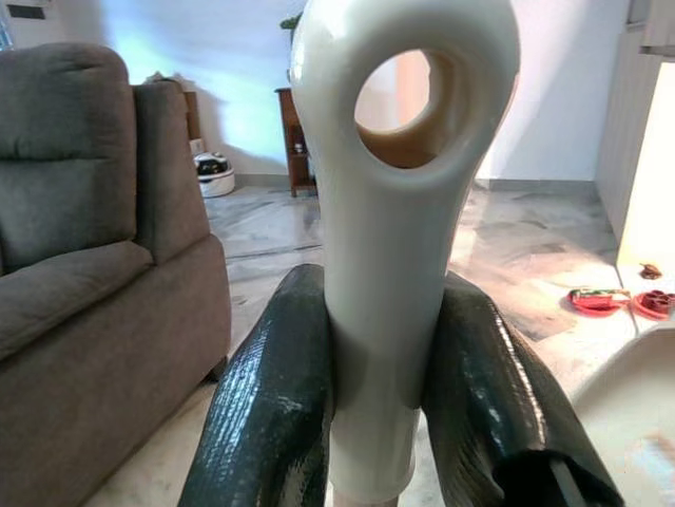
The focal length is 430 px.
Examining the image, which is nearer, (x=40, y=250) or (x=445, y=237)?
(x=445, y=237)

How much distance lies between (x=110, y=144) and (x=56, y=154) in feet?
0.333

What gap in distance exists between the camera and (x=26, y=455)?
78.3 centimetres

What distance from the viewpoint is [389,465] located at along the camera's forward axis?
0.099 meters

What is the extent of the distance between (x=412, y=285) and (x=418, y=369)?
0.069 ft

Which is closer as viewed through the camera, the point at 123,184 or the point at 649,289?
the point at 123,184

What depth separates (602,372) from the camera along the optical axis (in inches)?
15.11

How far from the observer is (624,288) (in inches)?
59.71

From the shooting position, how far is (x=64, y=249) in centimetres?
86.1

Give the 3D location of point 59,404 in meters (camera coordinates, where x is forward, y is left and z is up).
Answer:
(0.808, 0.531, -0.284)

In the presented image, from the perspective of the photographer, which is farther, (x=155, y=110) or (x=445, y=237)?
(x=155, y=110)

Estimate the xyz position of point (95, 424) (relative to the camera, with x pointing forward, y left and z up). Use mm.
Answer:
(862, 495, -344)

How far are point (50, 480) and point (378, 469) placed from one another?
980mm

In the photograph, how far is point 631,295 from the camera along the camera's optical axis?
146.0 centimetres

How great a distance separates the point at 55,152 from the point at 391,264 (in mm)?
973

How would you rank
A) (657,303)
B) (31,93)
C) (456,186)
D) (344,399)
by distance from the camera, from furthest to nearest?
(657,303) → (31,93) → (344,399) → (456,186)

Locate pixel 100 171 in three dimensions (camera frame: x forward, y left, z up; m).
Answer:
(0.842, 0.473, 0.159)

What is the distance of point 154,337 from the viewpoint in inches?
37.74

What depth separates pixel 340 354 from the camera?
0.077 metres

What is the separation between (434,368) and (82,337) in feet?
3.006

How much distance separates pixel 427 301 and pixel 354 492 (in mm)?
60

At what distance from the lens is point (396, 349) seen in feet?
0.238

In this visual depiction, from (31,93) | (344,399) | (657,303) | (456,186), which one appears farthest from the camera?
(657,303)
